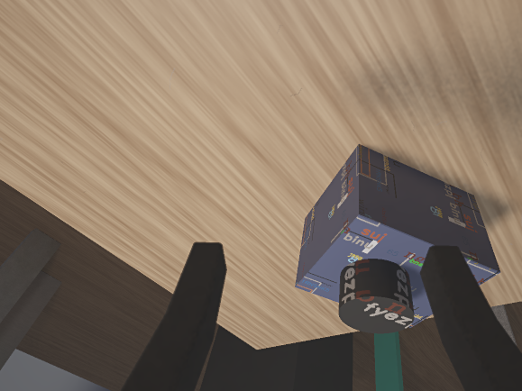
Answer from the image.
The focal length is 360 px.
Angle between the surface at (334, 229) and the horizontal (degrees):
90 degrees
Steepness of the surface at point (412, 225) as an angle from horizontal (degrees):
90 degrees
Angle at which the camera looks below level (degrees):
43 degrees
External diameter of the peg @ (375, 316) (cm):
4.6 centimeters
